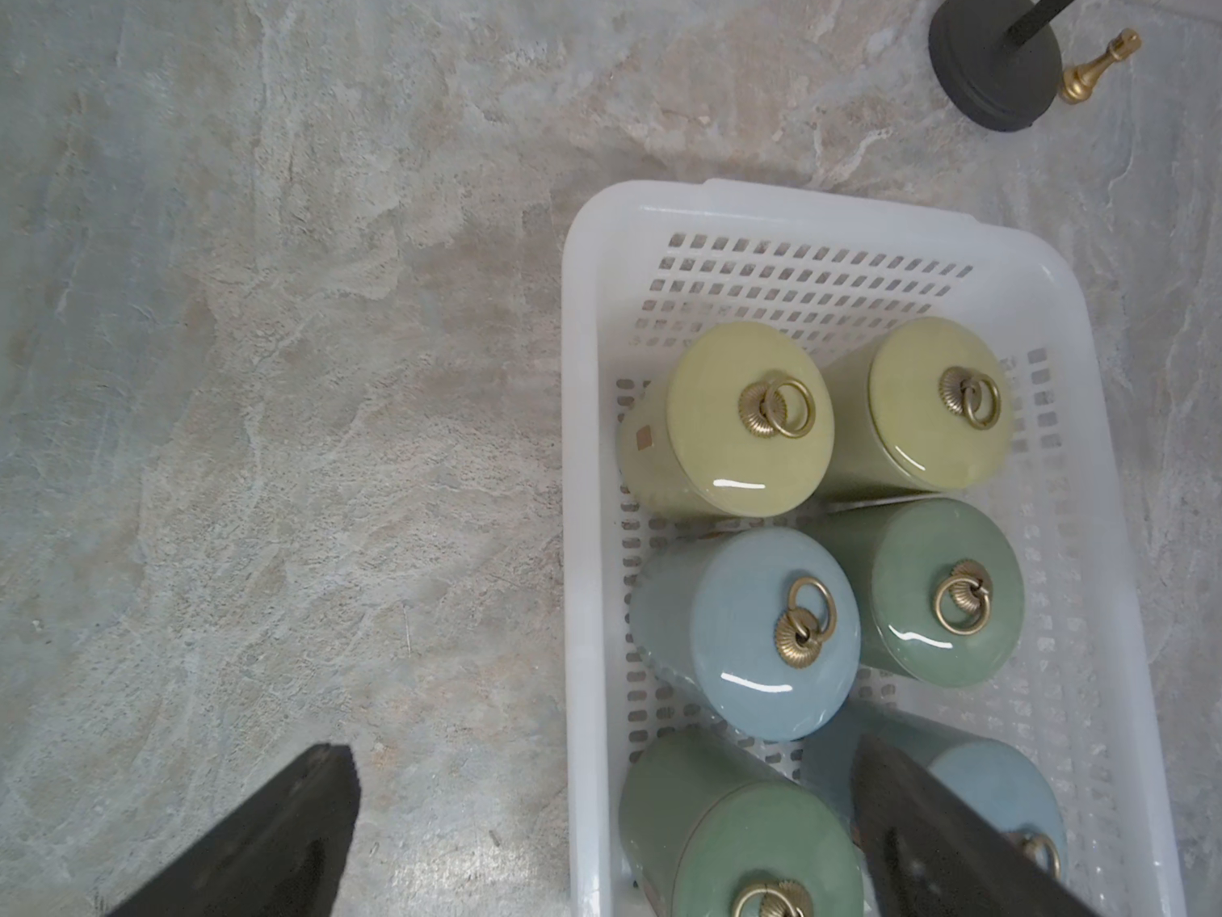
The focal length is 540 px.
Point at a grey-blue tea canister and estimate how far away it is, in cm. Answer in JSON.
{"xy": [744, 616], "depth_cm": 21.3}
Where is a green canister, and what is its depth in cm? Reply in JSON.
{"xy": [927, 558], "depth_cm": 23.8}
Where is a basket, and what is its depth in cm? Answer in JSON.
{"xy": [685, 258], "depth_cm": 24.8}
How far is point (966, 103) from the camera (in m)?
0.402
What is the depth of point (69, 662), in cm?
23.7
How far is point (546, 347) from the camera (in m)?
0.310
